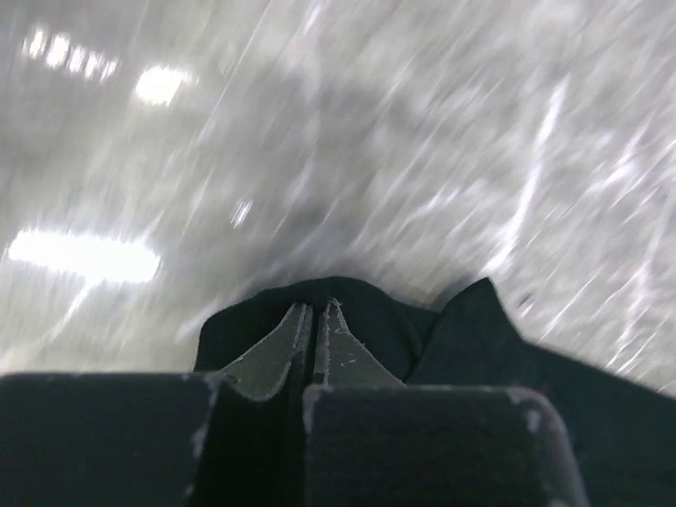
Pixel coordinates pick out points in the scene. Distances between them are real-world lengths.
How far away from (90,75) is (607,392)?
0.353 metres

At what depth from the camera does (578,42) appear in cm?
20.1

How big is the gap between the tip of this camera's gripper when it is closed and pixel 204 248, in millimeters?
67

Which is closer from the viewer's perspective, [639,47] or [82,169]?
[82,169]

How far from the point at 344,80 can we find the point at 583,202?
0.508 feet

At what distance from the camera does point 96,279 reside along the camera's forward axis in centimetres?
17.6

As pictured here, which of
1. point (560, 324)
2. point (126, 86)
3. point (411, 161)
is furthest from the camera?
point (560, 324)

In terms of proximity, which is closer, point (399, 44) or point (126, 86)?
point (126, 86)

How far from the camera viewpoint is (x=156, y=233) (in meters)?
0.177

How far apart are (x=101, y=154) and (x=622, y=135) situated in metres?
0.261

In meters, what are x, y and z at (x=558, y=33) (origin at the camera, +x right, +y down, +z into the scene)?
(0.107, -0.107, 0.197)

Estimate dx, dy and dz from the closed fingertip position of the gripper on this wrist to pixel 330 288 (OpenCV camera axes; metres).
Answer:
(0.003, -0.002, 0.054)

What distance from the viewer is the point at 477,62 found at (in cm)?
19.1

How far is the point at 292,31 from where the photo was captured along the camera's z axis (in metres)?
0.166

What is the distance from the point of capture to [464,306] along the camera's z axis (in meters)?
0.230

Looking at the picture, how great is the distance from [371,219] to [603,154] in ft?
0.456

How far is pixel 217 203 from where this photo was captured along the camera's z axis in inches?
7.08

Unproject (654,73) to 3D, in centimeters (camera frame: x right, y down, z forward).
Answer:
(17.0, -9.8, 21.9)

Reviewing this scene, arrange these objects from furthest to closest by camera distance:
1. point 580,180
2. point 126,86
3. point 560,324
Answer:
point 560,324, point 580,180, point 126,86

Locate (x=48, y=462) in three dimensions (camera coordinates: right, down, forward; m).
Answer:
(-0.021, 0.015, 0.030)

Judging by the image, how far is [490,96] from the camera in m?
0.198

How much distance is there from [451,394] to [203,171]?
0.533 ft

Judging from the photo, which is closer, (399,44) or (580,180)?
(399,44)

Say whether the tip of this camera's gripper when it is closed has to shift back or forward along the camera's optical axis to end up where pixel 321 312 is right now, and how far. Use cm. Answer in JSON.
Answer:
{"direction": "back", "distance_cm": 2.2}

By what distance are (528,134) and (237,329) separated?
0.573 ft

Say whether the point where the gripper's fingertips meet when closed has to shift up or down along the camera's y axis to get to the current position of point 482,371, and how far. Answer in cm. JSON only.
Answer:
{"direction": "down", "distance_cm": 5.0}

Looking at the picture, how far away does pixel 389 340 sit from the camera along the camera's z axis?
220mm
